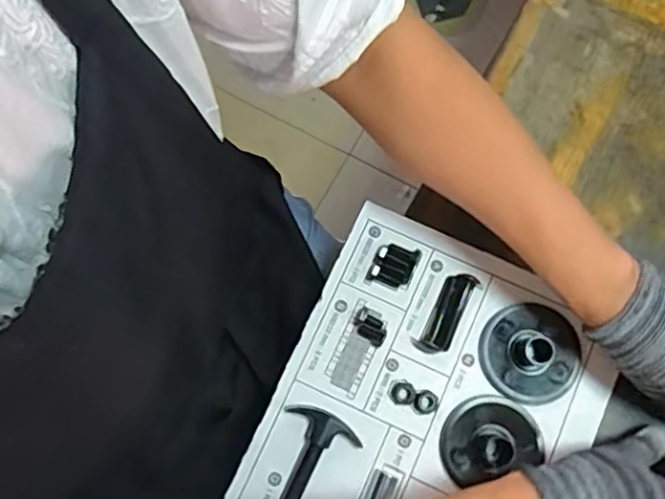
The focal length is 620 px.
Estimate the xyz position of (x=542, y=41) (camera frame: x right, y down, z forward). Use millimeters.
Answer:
(179, -177, 528)

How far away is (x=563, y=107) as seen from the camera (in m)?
0.52

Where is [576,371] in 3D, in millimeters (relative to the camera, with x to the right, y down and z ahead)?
(181, 90, 460)

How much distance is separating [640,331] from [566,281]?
2.21 inches

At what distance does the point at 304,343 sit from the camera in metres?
0.47

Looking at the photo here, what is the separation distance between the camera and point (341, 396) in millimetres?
459

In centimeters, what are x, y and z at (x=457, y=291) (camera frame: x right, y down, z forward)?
(9.4, 3.1, 46.9)

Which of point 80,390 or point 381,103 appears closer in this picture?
point 80,390

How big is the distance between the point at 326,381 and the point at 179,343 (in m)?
0.15

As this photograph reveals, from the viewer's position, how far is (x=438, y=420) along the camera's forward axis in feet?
1.50

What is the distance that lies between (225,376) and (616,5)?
454 mm

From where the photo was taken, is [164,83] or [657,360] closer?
[164,83]

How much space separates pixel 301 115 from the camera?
4.132 feet

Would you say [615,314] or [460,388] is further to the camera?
[460,388]

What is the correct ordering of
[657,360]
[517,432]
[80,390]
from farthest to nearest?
[517,432] → [657,360] → [80,390]

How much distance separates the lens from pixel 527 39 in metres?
0.53

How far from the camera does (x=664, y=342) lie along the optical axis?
0.40 meters

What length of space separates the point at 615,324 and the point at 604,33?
0.27m

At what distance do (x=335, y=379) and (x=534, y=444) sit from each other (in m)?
0.15

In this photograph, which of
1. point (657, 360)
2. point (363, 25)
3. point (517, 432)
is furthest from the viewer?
point (517, 432)

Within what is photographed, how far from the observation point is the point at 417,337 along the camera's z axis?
46.7 cm

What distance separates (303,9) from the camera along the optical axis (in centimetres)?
33.0

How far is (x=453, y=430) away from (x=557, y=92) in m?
0.29
